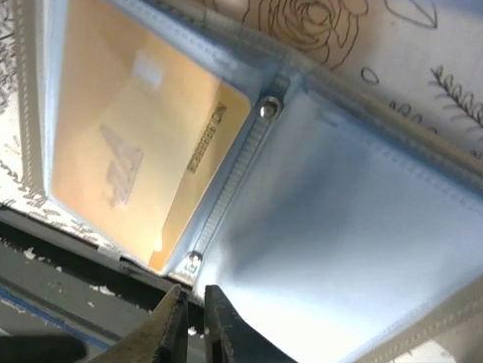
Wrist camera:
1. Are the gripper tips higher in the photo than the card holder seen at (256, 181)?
No
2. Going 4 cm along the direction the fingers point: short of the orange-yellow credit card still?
No
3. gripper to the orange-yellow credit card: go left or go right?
left
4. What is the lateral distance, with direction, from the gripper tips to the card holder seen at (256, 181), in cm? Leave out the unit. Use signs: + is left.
-1.8
